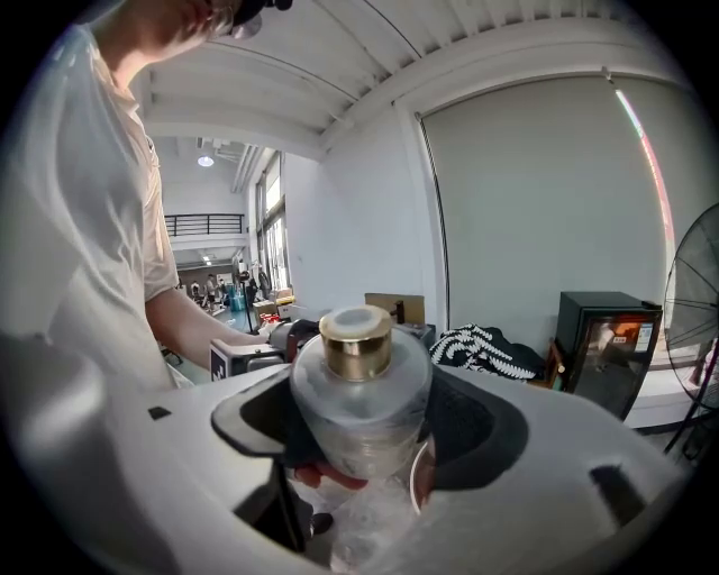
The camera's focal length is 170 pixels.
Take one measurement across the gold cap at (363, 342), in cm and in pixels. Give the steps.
Physical size ≈ 2.7 cm
Edges: (323, 349), (391, 338)
Size in pixels = sqrt((391 - 323)^2 + (349 - 338)^2) = 69 px
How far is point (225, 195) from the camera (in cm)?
514.9
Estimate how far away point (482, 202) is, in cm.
102.7
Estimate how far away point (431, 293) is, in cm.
119.1
